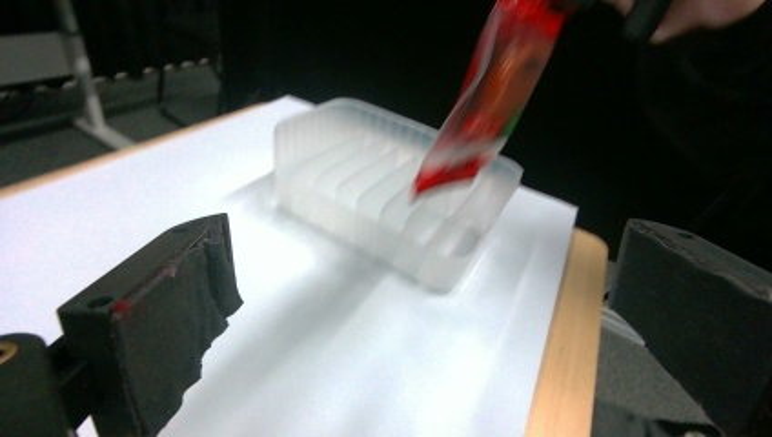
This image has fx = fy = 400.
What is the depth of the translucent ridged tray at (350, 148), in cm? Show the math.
Real size: about 23.5 cm
Opposite edges: (281, 122), (487, 232)
Apparent size = sqrt((487 - 281)^2 + (232 - 122)^2) = 234 px
Distance = focal length * real size / apparent size = 400 * 23.5 / 234 = 40.2 cm
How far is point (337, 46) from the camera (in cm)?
120.4
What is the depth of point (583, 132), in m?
0.95
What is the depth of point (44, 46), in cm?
134.6
